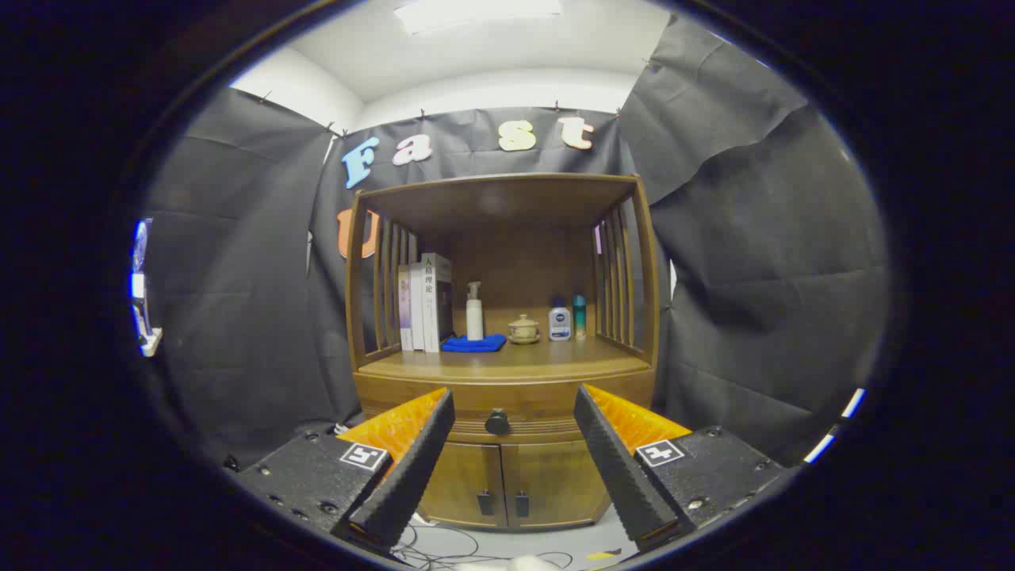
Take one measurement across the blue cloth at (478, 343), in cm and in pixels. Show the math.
True size ≈ 15.6 cm
Edges: (441, 346), (504, 342)
Apparent size = √((504 − 441)² + (346 − 342)²) = 63 px
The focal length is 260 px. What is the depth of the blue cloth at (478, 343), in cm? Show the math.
Distance from the camera = focal length × true size / apparent size = 260 × 15.6 / 63 = 64.4 cm
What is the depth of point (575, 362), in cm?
47.0
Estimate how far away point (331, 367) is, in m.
0.978
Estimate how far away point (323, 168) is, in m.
1.003
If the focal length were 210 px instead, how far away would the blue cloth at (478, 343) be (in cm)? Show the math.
Distance from the camera = focal length × true size / apparent size = 210 × 15.6 / 63 = 52.0 cm
